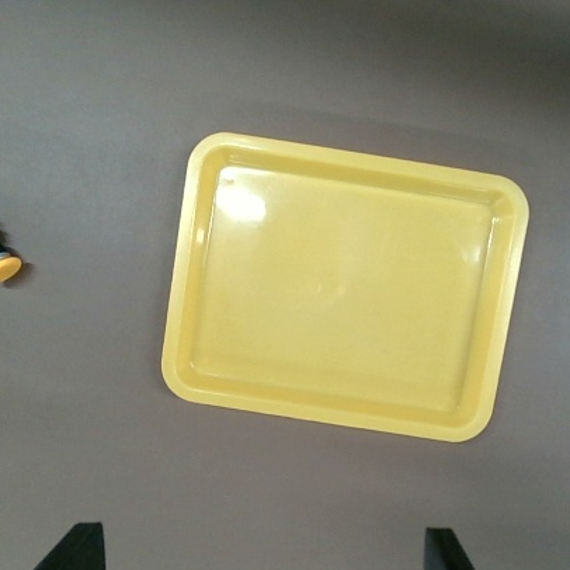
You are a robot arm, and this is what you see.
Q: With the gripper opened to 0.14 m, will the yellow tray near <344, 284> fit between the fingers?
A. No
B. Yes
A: A
